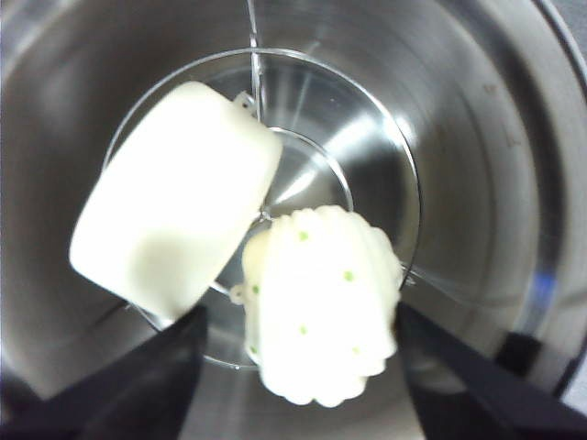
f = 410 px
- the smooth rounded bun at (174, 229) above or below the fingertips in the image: above
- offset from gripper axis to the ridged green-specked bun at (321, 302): 0.4 centimeters to the right / 1.2 centimeters up
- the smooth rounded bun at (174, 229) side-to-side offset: 3.2 centimeters to the left
